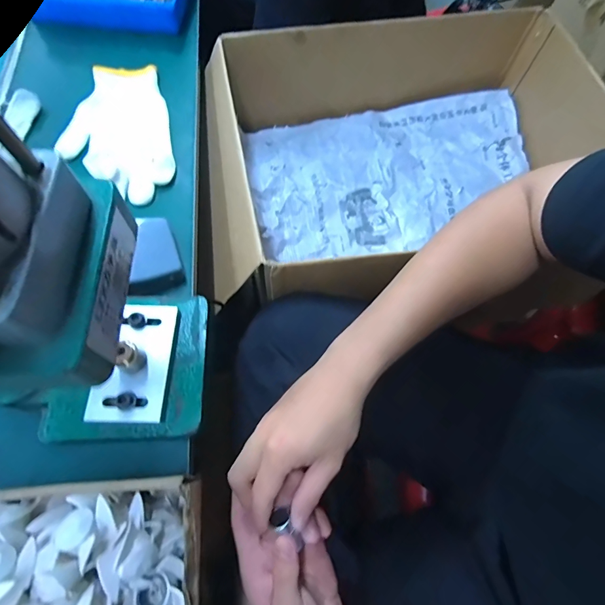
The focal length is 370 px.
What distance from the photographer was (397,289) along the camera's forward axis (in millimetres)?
334

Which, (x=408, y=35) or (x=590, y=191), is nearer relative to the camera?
(x=590, y=191)

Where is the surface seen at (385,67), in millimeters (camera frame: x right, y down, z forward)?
(147, -419, 653)

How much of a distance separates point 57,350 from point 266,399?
0.840ft

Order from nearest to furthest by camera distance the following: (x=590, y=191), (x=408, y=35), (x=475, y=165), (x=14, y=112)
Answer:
(x=590, y=191) → (x=14, y=112) → (x=408, y=35) → (x=475, y=165)

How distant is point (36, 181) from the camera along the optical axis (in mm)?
146

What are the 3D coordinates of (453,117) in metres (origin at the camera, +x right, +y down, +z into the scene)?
(0.283, -0.347, 0.688)

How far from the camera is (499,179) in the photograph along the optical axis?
2.155 ft

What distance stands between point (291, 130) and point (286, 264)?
1.321ft

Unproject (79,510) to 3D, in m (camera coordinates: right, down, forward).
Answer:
(-0.148, 0.138, 0.244)

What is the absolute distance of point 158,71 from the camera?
1.695 ft

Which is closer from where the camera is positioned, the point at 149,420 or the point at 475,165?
the point at 149,420

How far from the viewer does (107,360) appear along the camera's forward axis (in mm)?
169

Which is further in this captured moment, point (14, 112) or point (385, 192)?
point (385, 192)

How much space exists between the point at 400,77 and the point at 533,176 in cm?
46.1

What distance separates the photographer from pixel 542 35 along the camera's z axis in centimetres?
59.9

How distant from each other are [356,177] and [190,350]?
1.468ft

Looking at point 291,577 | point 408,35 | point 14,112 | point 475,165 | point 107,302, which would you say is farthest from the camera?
point 475,165

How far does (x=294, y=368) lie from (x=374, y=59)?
0.569 meters

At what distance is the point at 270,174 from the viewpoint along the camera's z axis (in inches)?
24.40

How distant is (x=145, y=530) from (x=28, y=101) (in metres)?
0.535

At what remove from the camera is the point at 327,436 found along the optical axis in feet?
0.969

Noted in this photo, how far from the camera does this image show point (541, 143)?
716 millimetres
